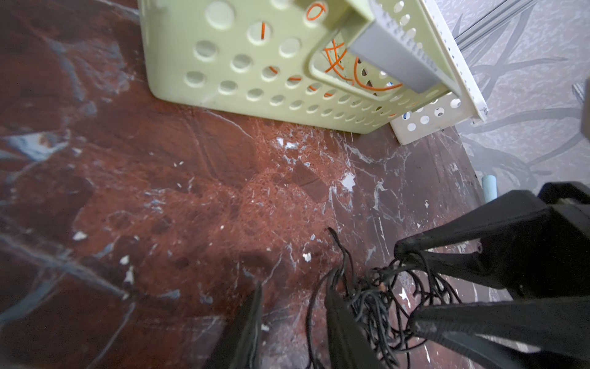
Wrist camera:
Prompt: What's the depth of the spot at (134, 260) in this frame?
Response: ~0.077 metres.

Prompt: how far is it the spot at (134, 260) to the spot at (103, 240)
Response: ~0.012 metres.

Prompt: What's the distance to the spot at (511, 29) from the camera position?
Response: ~0.546 metres.

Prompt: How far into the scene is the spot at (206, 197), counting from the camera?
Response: ~0.101 metres.

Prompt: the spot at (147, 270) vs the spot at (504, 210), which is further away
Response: The spot at (504, 210).

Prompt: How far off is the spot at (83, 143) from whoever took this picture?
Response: ~0.079 metres.

